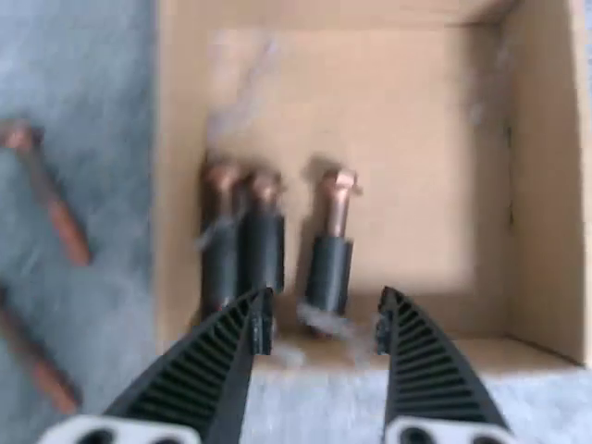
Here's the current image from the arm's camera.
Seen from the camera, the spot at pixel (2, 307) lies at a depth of 197 millimeters.
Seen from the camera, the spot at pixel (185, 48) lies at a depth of 171 millimeters.
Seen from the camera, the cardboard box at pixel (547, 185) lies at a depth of 170 millimeters.
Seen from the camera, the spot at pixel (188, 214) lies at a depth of 171 millimeters.
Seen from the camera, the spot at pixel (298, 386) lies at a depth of 195 millimeters.
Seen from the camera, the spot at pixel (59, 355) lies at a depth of 198 millimeters.
